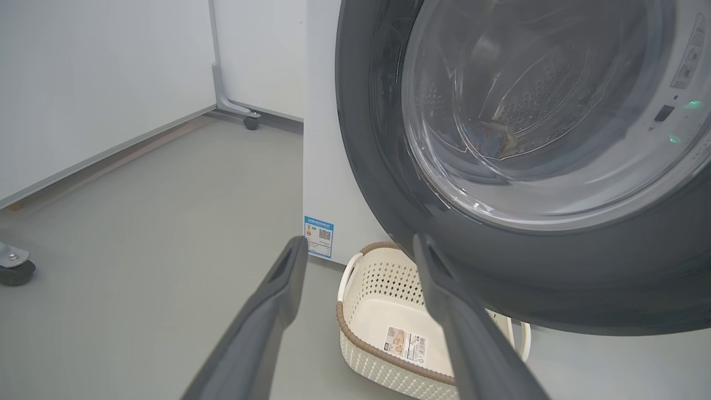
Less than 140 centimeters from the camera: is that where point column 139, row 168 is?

Yes

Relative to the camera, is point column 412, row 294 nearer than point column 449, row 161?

No

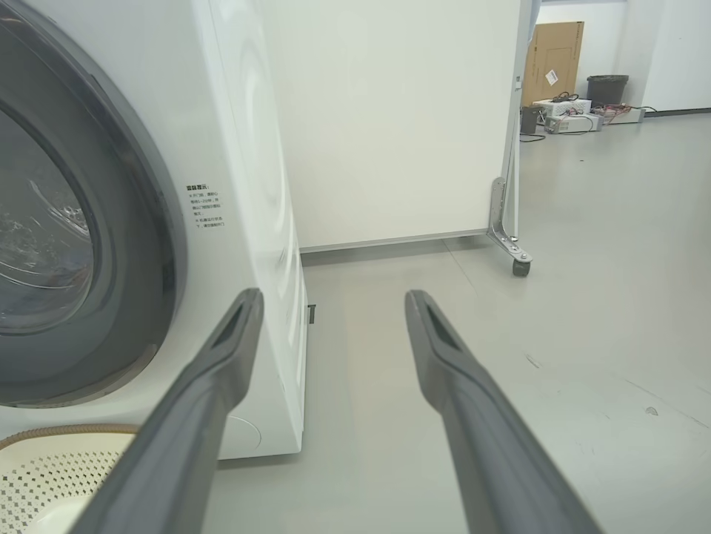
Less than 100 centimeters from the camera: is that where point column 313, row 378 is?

Yes

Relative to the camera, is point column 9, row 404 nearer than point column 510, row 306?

Yes

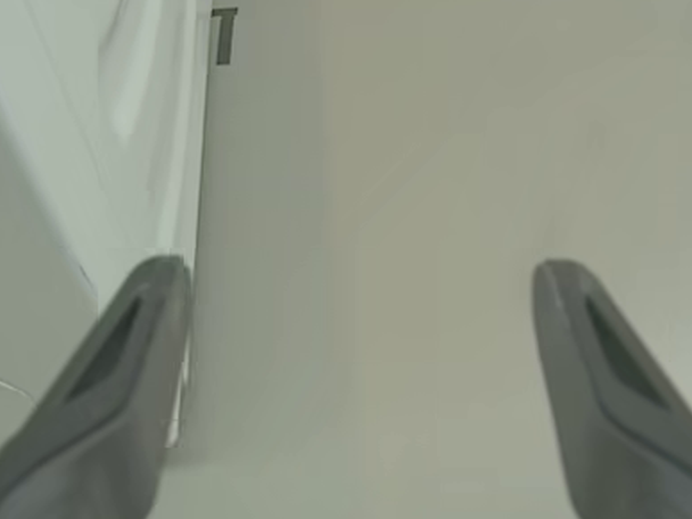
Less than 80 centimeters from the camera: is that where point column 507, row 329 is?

Yes

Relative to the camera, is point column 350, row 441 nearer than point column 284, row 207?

Yes

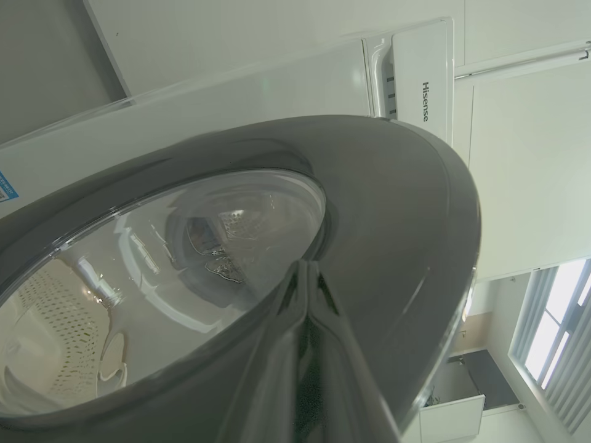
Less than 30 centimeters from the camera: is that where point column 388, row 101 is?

No

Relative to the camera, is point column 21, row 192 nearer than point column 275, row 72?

No

